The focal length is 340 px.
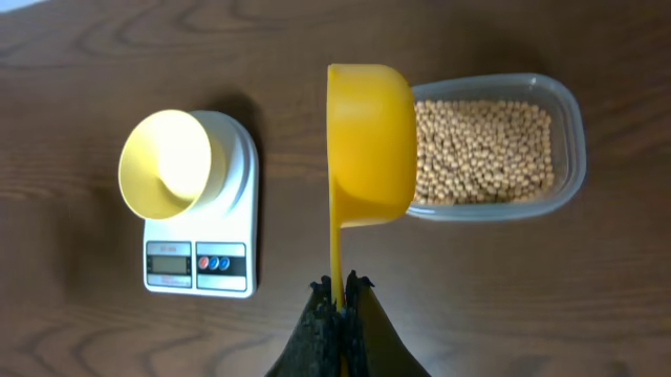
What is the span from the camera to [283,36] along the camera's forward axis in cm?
43.7

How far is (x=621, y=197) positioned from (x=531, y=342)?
157 millimetres

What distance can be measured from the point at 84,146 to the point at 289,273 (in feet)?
1.251

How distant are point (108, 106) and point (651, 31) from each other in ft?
2.182

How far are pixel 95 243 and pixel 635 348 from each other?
0.619 m

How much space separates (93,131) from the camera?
0.505 m

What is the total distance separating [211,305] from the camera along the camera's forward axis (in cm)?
40.7

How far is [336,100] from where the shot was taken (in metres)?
0.097

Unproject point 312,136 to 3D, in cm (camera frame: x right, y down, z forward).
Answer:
(-2.3, -5.9, 40.3)

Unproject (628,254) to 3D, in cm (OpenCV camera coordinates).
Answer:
(26.3, 6.1, 29.9)

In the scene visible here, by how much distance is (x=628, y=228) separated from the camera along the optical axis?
0.302 metres

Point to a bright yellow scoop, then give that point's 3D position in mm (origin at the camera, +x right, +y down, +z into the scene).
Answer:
(366, 141), at (10, -12, 95)

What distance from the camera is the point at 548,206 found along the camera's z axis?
0.260 meters

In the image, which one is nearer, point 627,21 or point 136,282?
point 627,21

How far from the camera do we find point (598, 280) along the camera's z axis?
303 millimetres

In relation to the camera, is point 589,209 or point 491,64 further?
point 491,64

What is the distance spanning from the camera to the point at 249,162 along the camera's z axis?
0.392 m

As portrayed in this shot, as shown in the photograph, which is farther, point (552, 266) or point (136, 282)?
point (136, 282)
